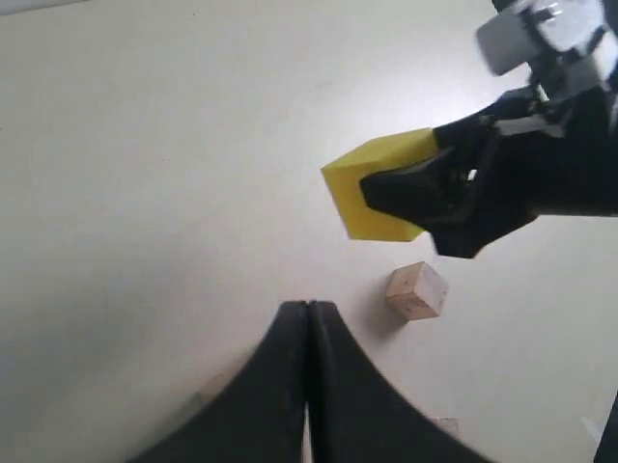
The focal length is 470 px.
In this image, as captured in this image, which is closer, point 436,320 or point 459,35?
point 436,320

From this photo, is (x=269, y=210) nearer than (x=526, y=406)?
Yes

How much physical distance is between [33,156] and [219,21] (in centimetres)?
22.5

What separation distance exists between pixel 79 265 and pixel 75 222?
0.102 feet

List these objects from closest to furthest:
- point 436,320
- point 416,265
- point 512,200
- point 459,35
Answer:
point 512,200 → point 416,265 → point 436,320 → point 459,35

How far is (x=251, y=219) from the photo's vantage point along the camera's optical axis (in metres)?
0.418

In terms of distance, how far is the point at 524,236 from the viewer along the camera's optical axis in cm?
65.7

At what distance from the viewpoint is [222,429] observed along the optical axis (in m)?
0.065

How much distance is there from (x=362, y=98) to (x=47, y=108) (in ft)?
1.086

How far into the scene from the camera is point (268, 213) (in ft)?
1.411

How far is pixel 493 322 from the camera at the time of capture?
0.562 meters

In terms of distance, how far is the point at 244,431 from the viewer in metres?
0.064

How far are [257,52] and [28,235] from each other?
0.276 m

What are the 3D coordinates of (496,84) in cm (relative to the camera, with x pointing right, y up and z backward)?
(29.6, 19.6, -74.7)

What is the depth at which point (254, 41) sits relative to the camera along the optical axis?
48.4 centimetres

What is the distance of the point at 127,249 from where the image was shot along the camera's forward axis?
349 millimetres

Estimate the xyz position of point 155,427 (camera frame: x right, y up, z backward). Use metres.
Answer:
(-0.102, -0.147, -0.323)

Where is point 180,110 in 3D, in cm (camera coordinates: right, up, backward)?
(-11.0, 8.6, -41.1)

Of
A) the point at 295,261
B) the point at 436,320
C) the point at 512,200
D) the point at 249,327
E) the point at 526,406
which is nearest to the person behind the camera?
the point at 512,200

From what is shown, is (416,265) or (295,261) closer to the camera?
(295,261)

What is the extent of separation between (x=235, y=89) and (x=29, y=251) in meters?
0.228

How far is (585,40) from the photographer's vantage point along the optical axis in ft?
0.701

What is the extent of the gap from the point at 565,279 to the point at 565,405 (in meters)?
0.177
